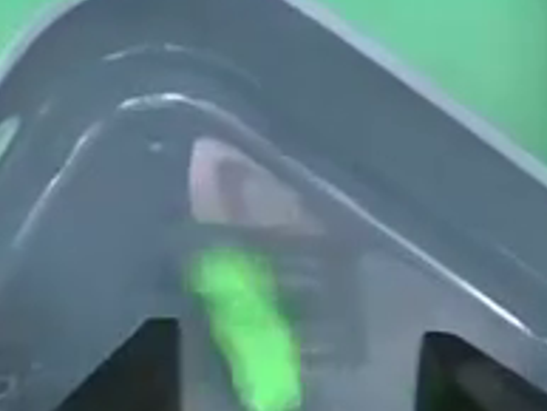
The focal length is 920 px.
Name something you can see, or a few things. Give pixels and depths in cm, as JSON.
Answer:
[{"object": "blue bin", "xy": [12, 270], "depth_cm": 16.4}, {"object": "green trinket", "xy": [247, 327], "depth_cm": 18.4}]

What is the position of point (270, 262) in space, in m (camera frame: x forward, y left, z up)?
(0.187, 0.001, -0.012)

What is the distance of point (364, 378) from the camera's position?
0.193 m

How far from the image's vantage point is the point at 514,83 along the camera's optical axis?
0.204m

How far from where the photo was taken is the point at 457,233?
189 mm

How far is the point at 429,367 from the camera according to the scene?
0.103 m

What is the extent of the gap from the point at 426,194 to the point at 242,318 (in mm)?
43

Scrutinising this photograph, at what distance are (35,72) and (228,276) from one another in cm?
5.9

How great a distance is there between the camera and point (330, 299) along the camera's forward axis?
0.624ft

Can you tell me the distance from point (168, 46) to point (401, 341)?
7.9 centimetres

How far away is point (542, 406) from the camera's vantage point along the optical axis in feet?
0.294

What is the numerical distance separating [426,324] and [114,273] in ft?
0.221

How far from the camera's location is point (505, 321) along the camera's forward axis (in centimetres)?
19.9

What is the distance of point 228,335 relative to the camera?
0.183 m

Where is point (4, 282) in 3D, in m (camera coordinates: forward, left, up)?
(0.163, 0.048, -0.014)
